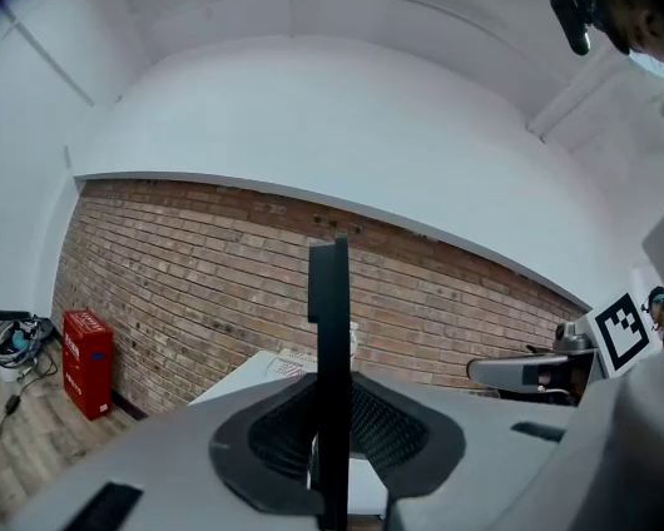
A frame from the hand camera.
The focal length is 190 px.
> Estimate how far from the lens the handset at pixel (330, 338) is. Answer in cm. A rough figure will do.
10 cm.
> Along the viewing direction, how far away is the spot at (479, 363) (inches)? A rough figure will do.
About 6 in.
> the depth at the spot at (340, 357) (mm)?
Its depth is about 94 mm.
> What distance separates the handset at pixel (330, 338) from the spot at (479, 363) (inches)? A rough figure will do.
Approximately 7 in.
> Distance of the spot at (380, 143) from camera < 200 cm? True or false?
true
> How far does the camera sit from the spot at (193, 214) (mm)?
Estimated at 853 mm.
